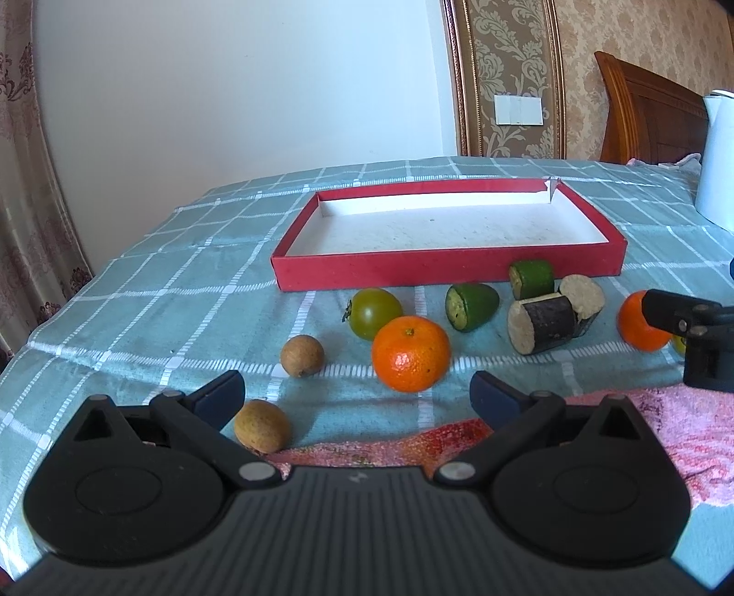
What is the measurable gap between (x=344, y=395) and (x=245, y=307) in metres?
0.137

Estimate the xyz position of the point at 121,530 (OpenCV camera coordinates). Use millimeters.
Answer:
(-39, 40, 35)

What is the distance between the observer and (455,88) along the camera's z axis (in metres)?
0.773

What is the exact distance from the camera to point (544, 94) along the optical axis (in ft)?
2.650

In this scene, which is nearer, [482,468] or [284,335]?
[482,468]

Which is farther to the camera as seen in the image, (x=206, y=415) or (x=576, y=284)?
(x=576, y=284)

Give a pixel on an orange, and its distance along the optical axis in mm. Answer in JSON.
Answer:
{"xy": [411, 354], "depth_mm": 172}

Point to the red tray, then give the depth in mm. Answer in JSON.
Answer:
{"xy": [447, 271], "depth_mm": 262}

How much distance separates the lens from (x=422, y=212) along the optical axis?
40.6 centimetres

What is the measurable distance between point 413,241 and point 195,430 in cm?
30.0

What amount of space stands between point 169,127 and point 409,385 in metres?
0.970

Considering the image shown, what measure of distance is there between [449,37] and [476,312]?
85.4cm

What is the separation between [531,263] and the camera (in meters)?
0.229

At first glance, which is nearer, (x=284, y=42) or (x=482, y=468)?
(x=482, y=468)

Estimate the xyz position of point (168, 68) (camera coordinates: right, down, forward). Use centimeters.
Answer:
(-52.7, -61.7, 69.3)

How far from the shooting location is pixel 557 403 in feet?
0.273

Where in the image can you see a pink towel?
(665, 436)

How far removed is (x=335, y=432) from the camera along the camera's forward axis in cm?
16.9

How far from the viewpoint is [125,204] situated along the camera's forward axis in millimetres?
855

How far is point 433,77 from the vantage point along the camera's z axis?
0.836 m
